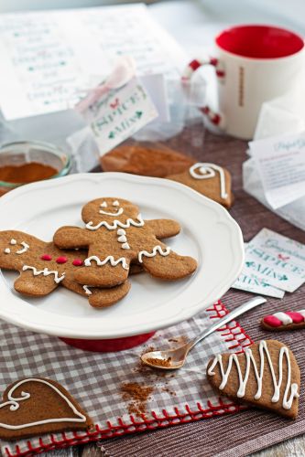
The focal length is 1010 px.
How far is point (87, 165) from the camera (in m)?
0.901
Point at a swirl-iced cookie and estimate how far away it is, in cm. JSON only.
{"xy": [208, 182], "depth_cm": 84.0}
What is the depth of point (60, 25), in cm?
104.9
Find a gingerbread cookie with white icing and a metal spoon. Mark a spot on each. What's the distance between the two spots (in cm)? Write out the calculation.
Gingerbread cookie with white icing: pixel (122, 243), depth ≈ 69.5 cm
Metal spoon: pixel (183, 350), depth ≈ 68.9 cm
Difference in the image plane ≈ 8.4 cm
Depth difference = 69.5 − 68.9 = 0.6 cm
Straight-line distance = √(difference in the image plane² + depth difference²) = √(8.4² + 0.6²) = 8.4 cm
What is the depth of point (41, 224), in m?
0.736
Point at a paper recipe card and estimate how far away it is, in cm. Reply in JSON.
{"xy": [120, 114], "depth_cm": 88.6}
